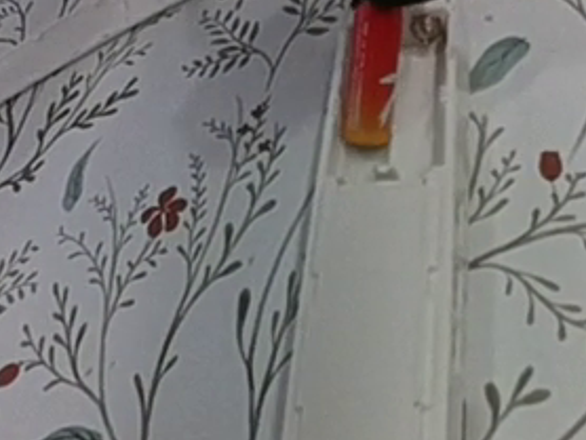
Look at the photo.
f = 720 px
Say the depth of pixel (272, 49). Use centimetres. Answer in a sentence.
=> Pixel (272, 49) is at a depth of 21 centimetres.
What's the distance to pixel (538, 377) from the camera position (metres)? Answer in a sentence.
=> In this image, the depth of pixel (538, 377) is roughly 0.13 metres.
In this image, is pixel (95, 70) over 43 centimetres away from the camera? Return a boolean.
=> false
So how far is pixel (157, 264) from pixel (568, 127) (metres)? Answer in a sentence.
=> In the real scene, pixel (157, 264) and pixel (568, 127) are separated by 0.11 metres, point to point.
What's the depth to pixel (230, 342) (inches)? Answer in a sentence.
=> Along the camera's viewing axis, pixel (230, 342) is 6 inches out.
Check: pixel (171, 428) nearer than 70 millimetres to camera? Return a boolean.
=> false
